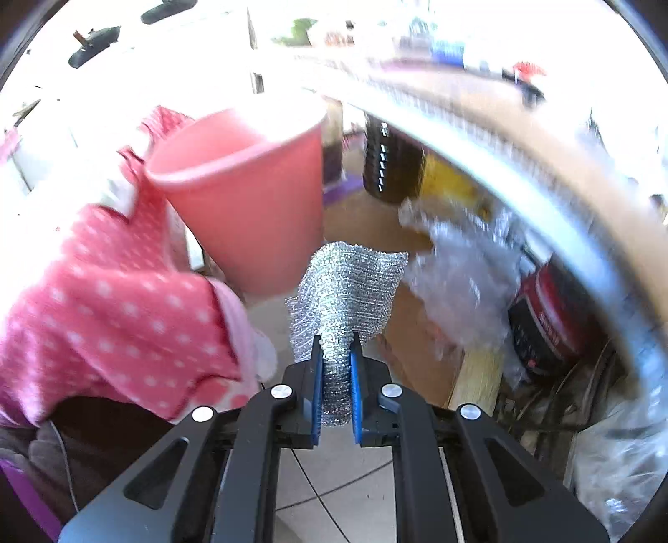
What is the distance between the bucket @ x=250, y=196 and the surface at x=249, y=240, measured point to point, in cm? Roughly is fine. 7 cm.
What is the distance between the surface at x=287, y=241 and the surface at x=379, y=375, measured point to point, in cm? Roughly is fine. 25 cm.
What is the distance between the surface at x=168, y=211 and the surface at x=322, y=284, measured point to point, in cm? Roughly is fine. 24 cm.
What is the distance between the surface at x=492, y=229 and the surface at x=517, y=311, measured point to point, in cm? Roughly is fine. 16 cm.
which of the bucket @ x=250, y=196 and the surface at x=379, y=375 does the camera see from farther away The bucket @ x=250, y=196.
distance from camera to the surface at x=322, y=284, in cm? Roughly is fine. 12 cm.
